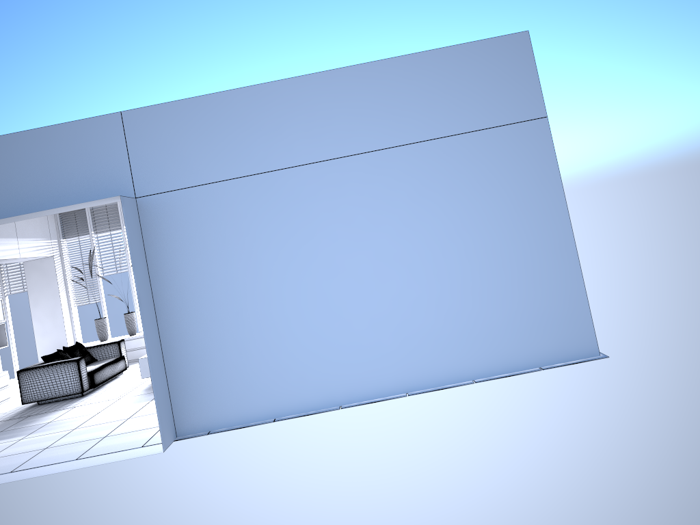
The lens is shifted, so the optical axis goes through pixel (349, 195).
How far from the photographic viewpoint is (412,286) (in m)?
5.51

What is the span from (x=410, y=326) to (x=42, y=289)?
8.86m

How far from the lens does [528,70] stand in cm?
561

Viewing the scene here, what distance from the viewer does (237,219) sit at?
18.3ft

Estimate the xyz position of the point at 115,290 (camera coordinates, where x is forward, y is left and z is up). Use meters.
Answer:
(23.03, 8.95, -3.62)

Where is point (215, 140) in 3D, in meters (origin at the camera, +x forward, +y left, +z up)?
(5.64, 1.26, 0.51)

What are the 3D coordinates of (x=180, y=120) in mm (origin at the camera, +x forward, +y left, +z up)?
(5656, 1595, 703)

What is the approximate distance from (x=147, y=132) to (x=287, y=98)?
1354mm

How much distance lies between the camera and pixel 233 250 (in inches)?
219

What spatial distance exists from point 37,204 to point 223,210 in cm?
175

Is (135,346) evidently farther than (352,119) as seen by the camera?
Yes

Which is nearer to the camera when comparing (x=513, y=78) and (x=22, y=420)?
(x=513, y=78)

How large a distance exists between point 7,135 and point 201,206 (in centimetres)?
196

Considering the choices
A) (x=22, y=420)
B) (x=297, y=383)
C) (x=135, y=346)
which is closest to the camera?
(x=297, y=383)

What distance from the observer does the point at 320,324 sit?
5.50 m

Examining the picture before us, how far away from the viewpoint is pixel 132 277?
11.8m

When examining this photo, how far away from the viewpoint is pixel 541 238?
551cm

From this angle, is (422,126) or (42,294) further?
(42,294)

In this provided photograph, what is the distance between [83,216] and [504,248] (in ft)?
30.7

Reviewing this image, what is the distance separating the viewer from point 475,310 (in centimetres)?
548

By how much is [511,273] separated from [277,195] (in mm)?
2257

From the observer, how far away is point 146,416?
6530 millimetres

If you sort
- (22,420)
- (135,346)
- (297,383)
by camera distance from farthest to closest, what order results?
(135,346) > (22,420) > (297,383)
